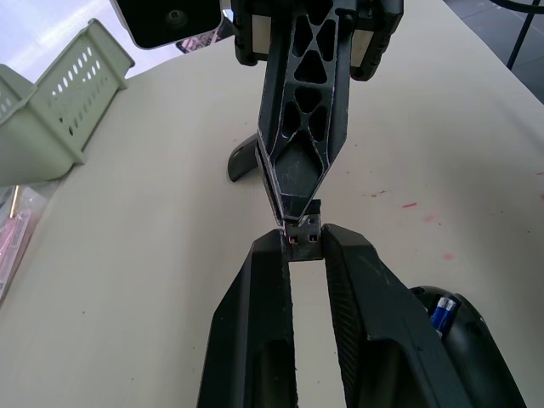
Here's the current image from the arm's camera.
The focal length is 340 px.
Query: Depth comparison between the spot at pixel [464, 272] and the spot at pixel [65, 100]: which is farther?
Result: the spot at pixel [65, 100]
Query: Depth comparison between the spot at pixel [135, 388] and the spot at pixel [269, 275]: which is farther?
Result: the spot at pixel [135, 388]
Query: Depth comparison between the spot at pixel [495, 298] and the spot at pixel [253, 17]: which is farther?
Result: the spot at pixel [495, 298]
Query: distance from the spot at pixel [135, 388] to the spot at pixel [464, 272] in cm?
Result: approx. 26.8 cm
Query: Could you estimate how far the spot at pixel [242, 41] is from the camera in cm?
Result: approx. 12.8 cm
Query: Kindly provide the distance between the spot at pixel [269, 275] and the spot at pixel [253, 17]. I need it in cm.
Result: approx. 9.5 cm
